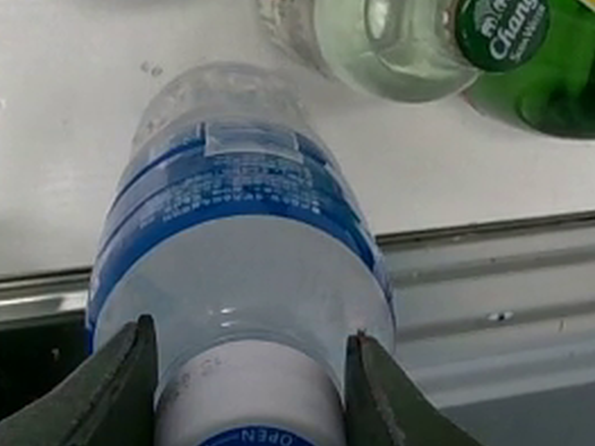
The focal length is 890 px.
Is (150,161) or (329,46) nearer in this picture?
(150,161)

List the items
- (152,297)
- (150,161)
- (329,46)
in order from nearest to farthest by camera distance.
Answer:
(152,297) → (150,161) → (329,46)

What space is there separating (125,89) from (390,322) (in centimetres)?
23.2

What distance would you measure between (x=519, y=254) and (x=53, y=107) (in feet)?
0.764

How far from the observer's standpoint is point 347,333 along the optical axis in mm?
155

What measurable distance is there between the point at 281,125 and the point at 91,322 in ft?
0.229

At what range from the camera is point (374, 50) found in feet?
0.861

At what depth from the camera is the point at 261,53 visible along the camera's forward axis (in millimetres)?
381

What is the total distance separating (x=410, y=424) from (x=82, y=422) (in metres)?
0.037

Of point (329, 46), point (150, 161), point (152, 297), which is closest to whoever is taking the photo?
point (152, 297)

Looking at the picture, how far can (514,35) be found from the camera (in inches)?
8.92

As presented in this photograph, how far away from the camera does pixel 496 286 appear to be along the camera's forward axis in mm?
443

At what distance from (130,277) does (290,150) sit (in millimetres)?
51

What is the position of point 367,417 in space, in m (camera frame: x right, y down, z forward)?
(0.009, 0.024, 0.109)

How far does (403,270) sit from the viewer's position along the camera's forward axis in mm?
427

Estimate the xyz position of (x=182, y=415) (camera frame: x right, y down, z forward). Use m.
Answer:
(-0.017, 0.028, 0.127)

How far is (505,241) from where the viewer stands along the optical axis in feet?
1.433

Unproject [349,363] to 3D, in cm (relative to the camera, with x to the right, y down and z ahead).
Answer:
(0.8, 2.2, 13.7)

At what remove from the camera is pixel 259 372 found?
0.430 feet

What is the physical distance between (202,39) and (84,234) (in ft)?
0.321

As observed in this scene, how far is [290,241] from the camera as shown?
6.33 inches

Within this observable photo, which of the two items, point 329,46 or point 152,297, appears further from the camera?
point 329,46
